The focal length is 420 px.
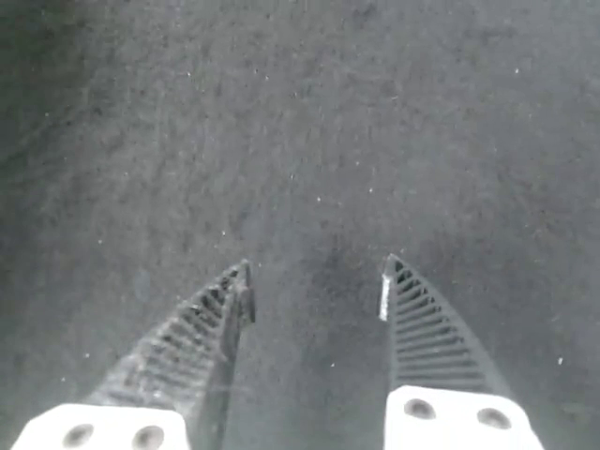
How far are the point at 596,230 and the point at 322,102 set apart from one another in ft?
0.392

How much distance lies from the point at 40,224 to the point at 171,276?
0.178 ft

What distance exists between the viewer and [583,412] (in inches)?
6.07

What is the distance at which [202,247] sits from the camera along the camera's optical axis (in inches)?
6.40

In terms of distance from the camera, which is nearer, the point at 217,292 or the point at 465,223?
the point at 217,292

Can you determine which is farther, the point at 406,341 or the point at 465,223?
the point at 465,223

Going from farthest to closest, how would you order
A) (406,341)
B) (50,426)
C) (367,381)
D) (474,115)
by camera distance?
(474,115), (367,381), (406,341), (50,426)

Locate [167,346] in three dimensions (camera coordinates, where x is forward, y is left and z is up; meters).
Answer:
(0.093, 0.028, -0.028)

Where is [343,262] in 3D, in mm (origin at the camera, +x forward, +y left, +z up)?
(163, -19, -17)

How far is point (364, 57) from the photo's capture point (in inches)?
7.09

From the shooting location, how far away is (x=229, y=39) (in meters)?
0.181

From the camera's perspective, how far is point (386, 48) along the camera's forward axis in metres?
0.181

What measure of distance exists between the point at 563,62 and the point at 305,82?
111mm

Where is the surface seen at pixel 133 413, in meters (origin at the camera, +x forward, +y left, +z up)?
(0.075, 0.028, -0.034)

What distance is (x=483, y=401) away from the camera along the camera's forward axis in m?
0.077

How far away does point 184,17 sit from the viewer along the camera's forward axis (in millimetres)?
183

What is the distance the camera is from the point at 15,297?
0.158m

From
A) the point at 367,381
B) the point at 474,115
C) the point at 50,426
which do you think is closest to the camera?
the point at 50,426

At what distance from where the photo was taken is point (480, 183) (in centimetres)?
17.1

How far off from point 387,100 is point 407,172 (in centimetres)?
3.2

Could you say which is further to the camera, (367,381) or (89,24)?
(89,24)

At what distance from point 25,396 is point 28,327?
2.4cm

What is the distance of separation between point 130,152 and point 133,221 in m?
0.028
